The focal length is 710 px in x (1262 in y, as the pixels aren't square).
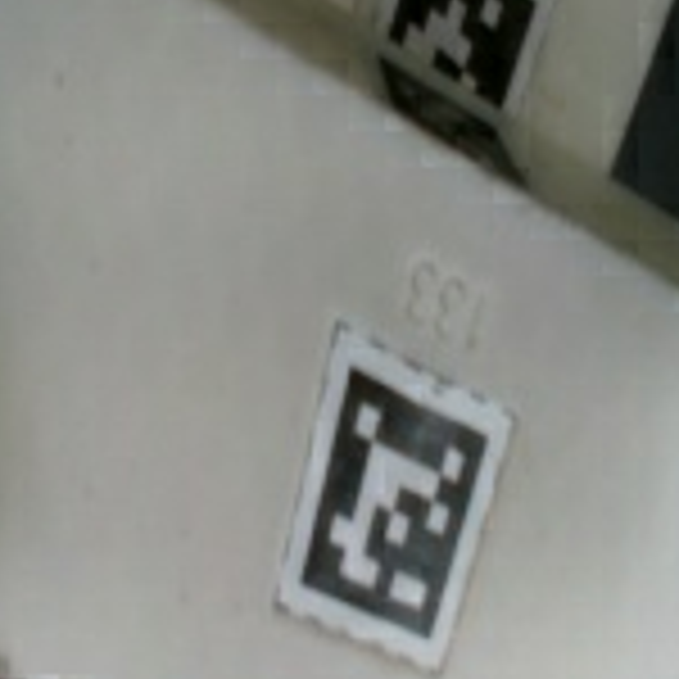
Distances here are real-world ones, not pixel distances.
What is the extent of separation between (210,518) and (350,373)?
21mm

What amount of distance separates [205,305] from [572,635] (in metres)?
0.06

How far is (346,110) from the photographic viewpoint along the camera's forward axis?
3.18 inches

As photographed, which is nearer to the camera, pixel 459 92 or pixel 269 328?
pixel 269 328

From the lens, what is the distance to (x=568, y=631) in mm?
102

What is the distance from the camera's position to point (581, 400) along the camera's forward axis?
0.305 feet

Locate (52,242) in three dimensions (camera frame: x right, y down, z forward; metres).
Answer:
(-0.032, -0.006, 0.082)

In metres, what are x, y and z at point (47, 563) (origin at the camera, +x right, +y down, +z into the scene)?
(-0.037, 0.016, 0.090)

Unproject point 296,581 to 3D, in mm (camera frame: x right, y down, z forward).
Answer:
(-6, 18, 96)

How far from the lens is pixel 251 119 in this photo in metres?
0.08

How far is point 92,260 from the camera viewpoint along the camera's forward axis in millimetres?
83

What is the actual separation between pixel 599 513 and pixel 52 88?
0.07 m

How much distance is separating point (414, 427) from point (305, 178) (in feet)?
0.08

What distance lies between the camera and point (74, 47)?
7.7 cm

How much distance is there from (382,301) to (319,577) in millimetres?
24

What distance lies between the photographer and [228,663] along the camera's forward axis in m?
0.10

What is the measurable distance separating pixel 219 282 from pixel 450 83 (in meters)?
0.04

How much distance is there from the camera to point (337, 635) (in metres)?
0.10

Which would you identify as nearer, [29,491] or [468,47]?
[29,491]

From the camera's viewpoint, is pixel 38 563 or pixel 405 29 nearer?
pixel 38 563

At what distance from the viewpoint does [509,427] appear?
93 mm
